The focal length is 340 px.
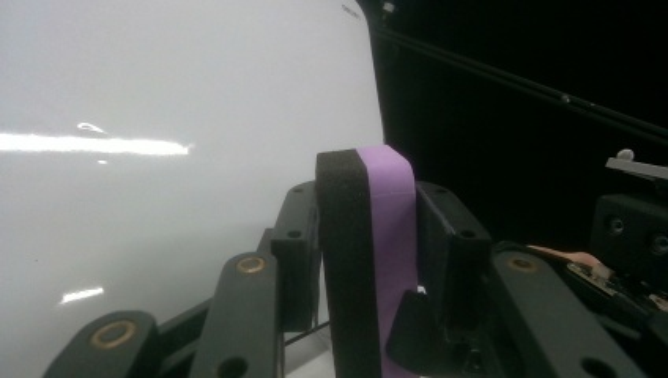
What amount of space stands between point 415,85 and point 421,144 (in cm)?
21.4

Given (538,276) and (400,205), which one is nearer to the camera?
(538,276)

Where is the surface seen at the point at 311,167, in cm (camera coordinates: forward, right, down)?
(25.5, -1.7, -1.6)

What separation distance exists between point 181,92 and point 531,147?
3.614 feet

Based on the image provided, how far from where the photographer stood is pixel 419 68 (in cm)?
122.5

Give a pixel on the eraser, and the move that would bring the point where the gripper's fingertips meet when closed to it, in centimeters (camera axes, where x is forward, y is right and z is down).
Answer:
[371, 252], offset (-2.1, 0.0, 1.0)

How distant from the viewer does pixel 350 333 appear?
94 millimetres

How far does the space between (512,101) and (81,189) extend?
1156 millimetres

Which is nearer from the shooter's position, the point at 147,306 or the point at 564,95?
the point at 147,306

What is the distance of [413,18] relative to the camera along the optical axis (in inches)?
48.01

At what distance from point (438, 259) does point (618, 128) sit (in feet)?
3.653

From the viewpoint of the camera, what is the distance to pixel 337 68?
1.002 ft

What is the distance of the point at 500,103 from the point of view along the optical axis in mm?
1074

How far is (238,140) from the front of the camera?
20.9cm

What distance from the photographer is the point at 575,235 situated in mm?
997

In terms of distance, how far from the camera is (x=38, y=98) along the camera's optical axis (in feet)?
0.446

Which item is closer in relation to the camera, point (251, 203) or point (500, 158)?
point (251, 203)

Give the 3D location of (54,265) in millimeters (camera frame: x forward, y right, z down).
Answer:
(131, -109, 30)
